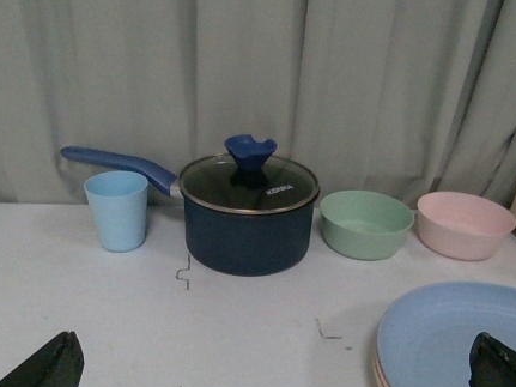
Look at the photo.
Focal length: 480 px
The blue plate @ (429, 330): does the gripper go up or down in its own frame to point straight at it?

down

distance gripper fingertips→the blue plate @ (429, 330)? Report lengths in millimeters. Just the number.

416

